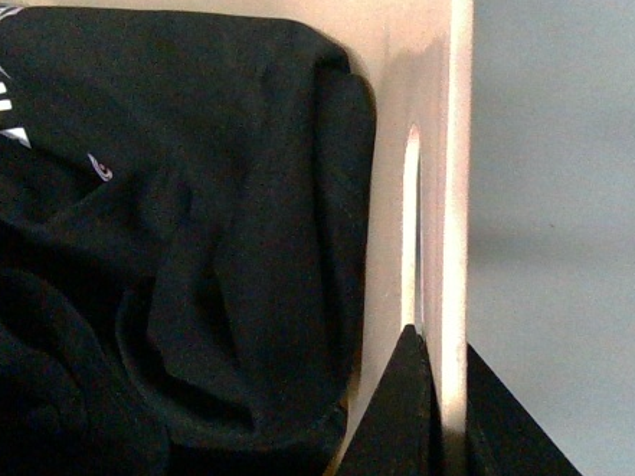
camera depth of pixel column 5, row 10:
10.0 in.
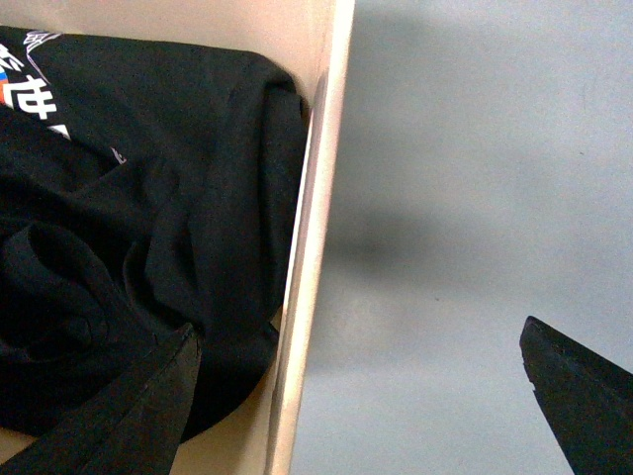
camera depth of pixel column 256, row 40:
8.9 in.
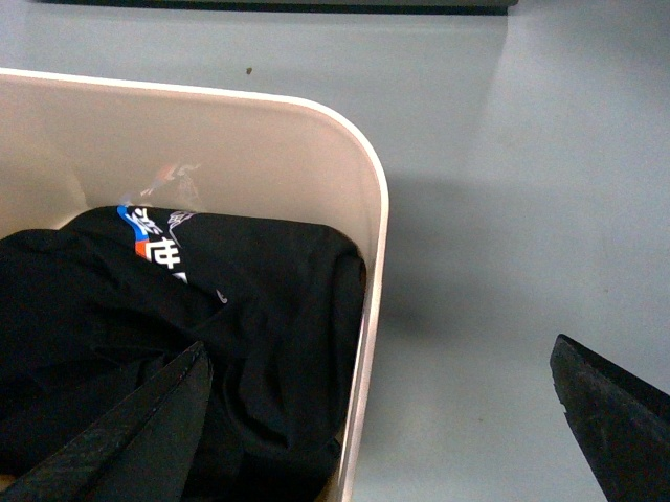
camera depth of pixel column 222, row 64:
18.6 in.
